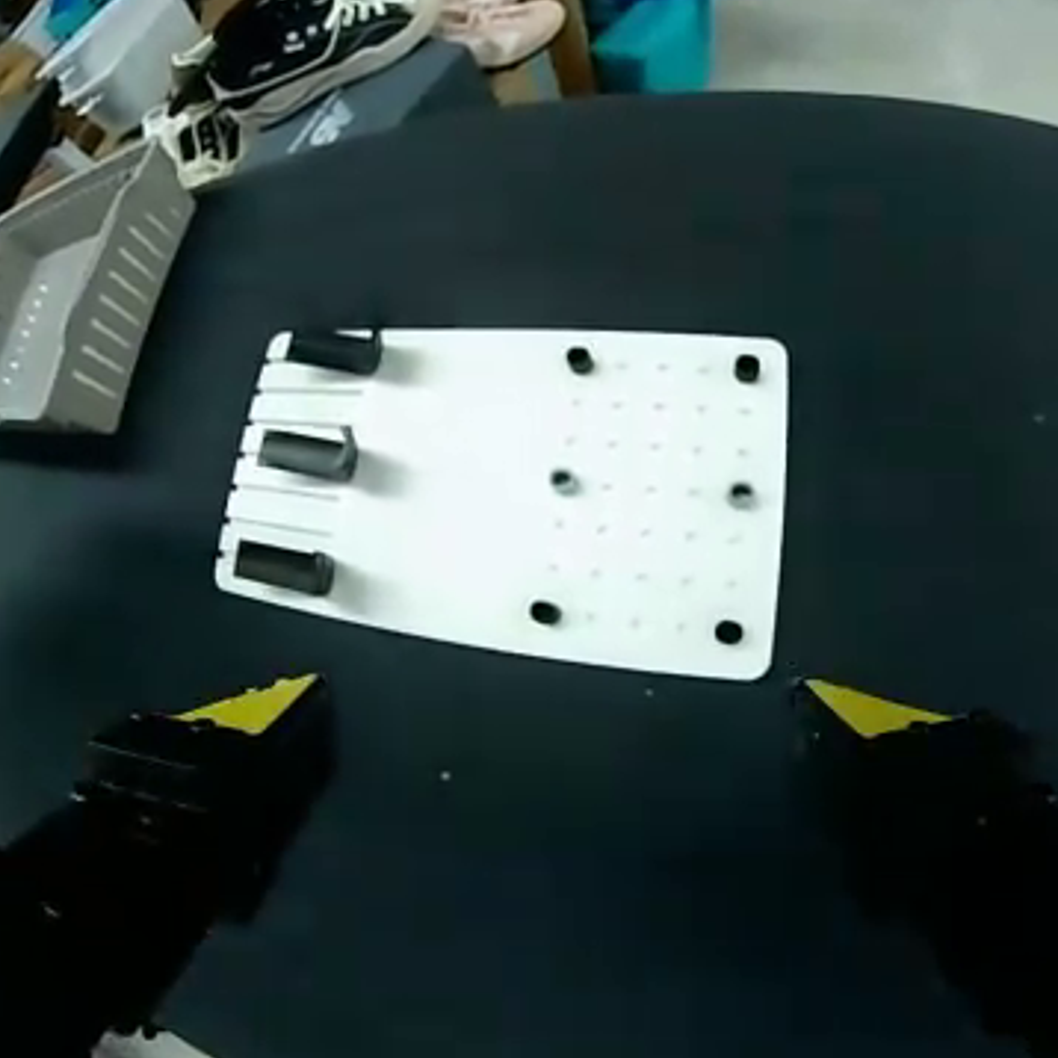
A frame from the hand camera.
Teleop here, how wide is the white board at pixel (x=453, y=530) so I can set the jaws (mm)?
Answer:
159 mm.
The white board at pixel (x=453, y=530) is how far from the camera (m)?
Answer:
0.295 m.
